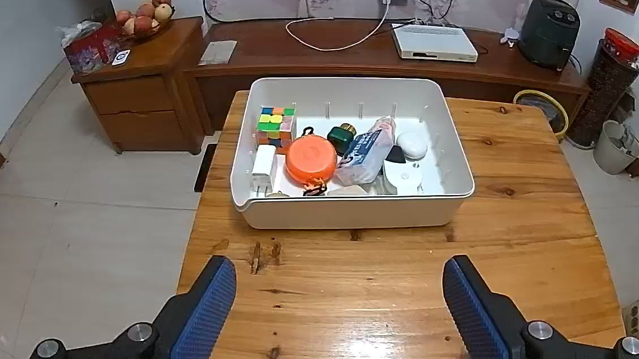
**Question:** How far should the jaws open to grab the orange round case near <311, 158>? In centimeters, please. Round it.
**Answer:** 8 centimeters

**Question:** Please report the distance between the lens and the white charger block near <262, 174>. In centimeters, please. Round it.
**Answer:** 48 centimeters

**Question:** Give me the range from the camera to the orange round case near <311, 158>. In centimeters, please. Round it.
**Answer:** 50 centimeters

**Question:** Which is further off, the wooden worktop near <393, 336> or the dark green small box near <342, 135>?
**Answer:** the dark green small box

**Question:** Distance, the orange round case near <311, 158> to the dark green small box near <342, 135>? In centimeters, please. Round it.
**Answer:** 7 centimeters

